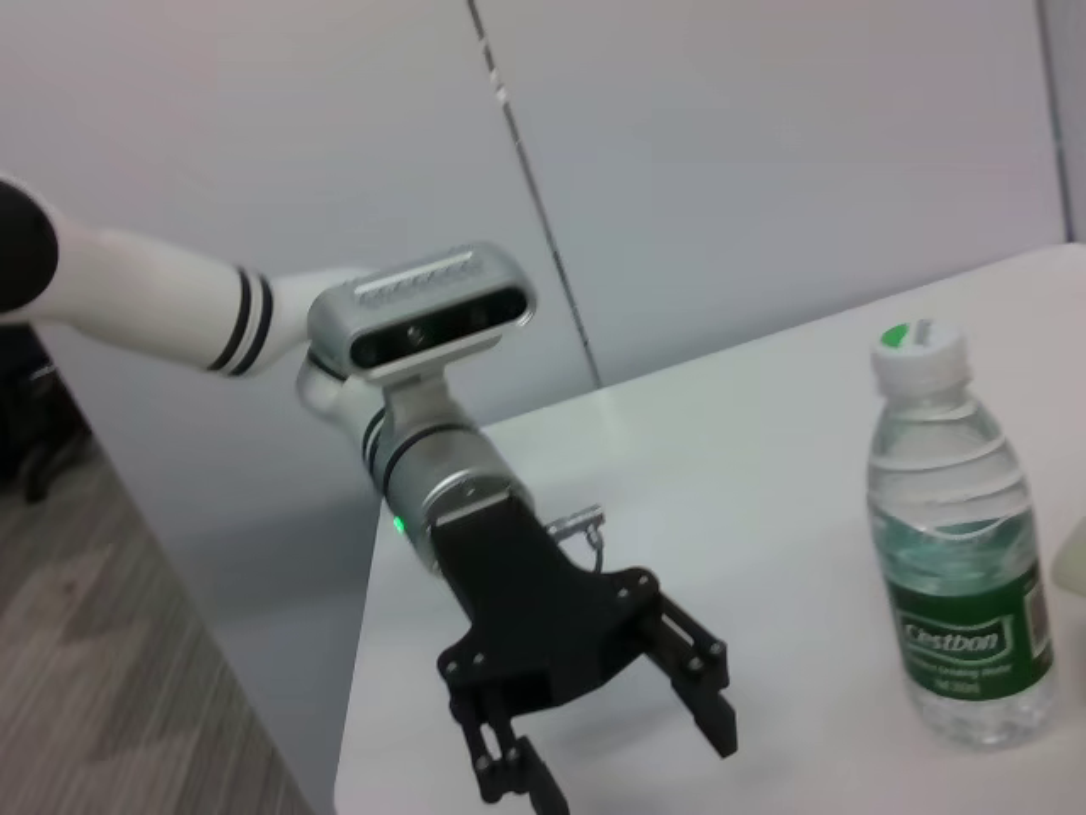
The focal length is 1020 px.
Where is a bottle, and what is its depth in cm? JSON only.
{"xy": [951, 561], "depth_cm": 38.4}
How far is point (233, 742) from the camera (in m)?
1.75
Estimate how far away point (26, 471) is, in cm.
317.6
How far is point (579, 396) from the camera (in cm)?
87.7
